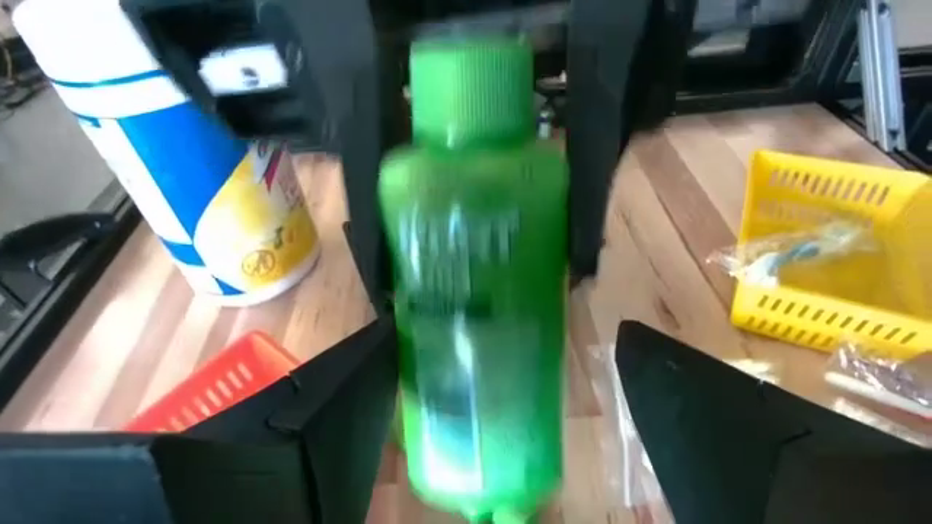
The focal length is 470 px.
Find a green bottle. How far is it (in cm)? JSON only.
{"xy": [474, 184], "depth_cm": 8.1}
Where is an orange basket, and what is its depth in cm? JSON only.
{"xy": [254, 363], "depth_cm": 27.5}
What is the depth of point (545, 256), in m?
0.086
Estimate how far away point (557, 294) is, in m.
0.091
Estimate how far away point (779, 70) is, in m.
0.533
